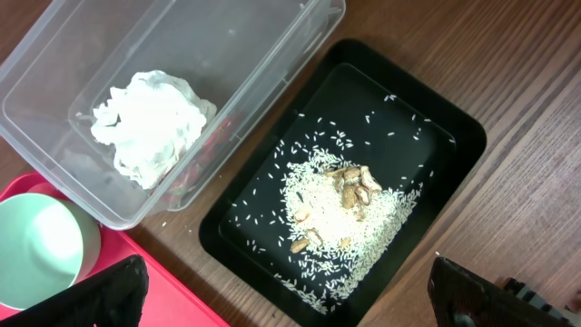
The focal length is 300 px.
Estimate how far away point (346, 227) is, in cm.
32.6
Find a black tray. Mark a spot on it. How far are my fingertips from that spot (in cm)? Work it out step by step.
Where the fingertips would meet: pixel (287, 271), depth ~ 9.5 cm
Black tray: pixel (356, 77), depth ~ 33.7 cm
Ahead = object depth - fingertip depth = 33.7 - 9.5 = 24.2 cm
Right of the fingertips ~ 7.9 cm
Down from the fingertips ~ -13.2 cm
Distance = sqrt(ahead**2 + right**2 + down**2) = sqrt(24.2**2 + 7.9**2 + (-13.2)**2) = 28.7 cm
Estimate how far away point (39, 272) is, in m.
0.338
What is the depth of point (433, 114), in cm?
32.0
